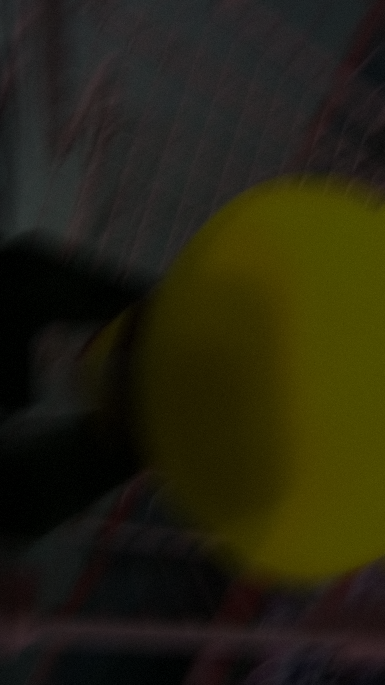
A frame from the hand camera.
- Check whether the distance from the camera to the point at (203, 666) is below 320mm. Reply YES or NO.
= NO
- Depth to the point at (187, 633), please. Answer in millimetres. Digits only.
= 146
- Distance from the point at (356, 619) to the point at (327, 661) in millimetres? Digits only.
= 370
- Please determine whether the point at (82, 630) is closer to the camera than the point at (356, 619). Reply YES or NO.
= YES
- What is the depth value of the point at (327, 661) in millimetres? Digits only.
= 438
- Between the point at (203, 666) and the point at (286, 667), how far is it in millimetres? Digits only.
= 101
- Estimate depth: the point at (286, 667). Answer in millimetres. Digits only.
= 413
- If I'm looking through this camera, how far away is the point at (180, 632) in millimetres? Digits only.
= 145
